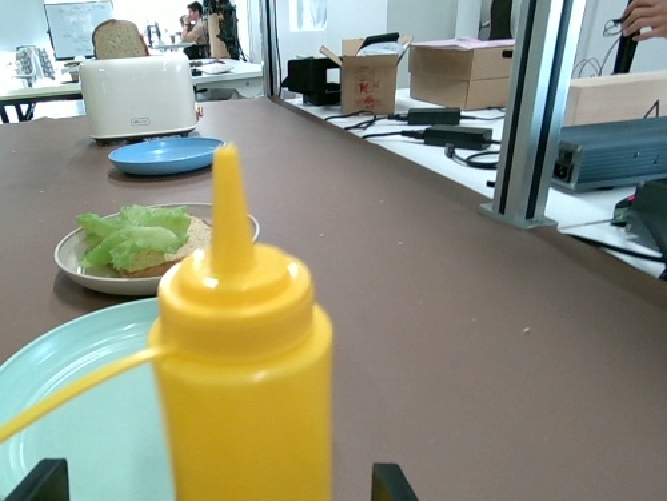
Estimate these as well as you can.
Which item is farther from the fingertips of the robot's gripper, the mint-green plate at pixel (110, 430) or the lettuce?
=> The lettuce
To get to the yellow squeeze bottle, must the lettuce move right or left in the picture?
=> Right
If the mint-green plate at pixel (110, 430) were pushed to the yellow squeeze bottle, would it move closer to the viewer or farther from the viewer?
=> Closer
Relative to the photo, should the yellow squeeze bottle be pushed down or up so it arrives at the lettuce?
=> Up
